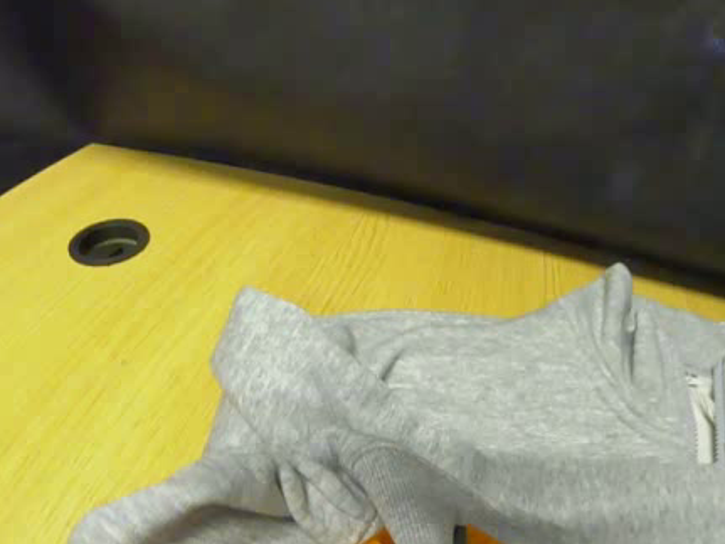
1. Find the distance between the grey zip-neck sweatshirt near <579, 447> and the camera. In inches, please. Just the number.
8.0
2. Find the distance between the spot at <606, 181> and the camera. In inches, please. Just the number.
11.9
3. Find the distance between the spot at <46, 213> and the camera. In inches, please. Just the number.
13.0
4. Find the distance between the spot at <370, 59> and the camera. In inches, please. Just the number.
11.7
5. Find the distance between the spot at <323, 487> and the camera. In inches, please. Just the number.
6.3
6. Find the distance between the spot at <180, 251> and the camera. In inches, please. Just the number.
12.2
